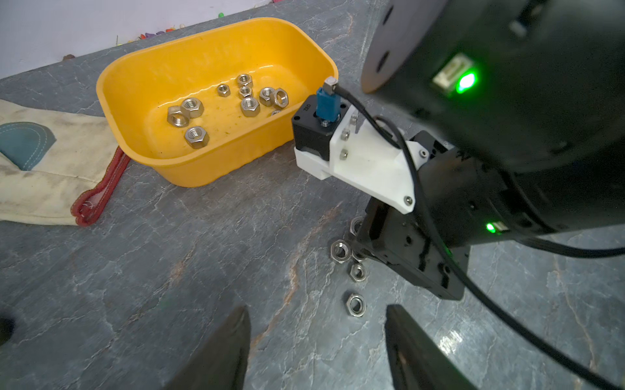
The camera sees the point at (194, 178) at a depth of 9.0 inches.
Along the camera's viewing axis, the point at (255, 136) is 9.1 inches out.
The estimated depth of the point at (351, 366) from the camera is 7.7 inches.
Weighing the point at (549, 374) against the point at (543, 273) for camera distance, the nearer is the point at (549, 374).
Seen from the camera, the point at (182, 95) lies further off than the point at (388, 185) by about 7.0 inches.
